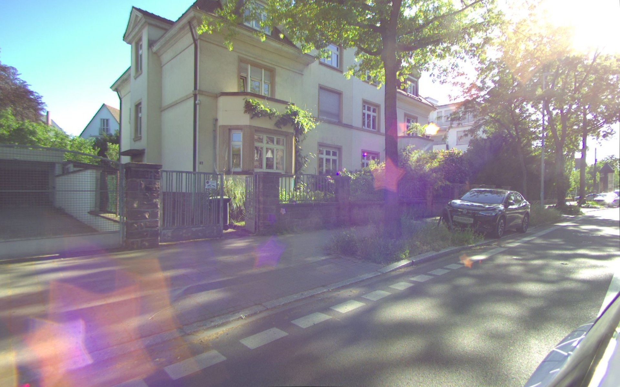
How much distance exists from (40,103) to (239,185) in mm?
42164

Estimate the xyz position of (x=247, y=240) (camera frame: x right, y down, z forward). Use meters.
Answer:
(-1.47, 1.24, 8.10)

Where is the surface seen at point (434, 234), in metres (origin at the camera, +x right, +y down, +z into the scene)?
(3.54, 1.17, 8.81)

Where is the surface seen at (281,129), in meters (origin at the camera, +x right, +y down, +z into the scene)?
(-1.10, -2.63, 14.47)

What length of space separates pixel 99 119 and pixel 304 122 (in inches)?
2049

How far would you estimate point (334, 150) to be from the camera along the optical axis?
19690 mm

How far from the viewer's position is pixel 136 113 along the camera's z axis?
17.3m

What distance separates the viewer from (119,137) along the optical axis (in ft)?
71.8

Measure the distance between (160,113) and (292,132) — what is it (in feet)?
22.8

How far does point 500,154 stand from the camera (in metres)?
26.6

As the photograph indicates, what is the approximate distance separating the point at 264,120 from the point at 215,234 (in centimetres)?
681

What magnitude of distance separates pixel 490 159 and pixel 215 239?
24.9 meters

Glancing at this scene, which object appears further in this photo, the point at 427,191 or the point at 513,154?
the point at 513,154

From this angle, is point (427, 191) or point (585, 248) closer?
point (585, 248)

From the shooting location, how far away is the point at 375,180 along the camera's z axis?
1295cm

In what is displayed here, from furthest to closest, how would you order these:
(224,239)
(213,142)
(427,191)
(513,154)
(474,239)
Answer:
(513,154), (427,191), (213,142), (474,239), (224,239)

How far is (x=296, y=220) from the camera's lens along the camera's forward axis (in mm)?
10021

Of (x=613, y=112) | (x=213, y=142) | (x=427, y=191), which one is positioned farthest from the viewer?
(x=613, y=112)

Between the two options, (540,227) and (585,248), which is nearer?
(585,248)

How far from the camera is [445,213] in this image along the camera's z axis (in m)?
11.5

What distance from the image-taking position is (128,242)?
22.9 feet

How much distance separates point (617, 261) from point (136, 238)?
1047 cm

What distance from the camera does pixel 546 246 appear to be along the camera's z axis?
888 cm
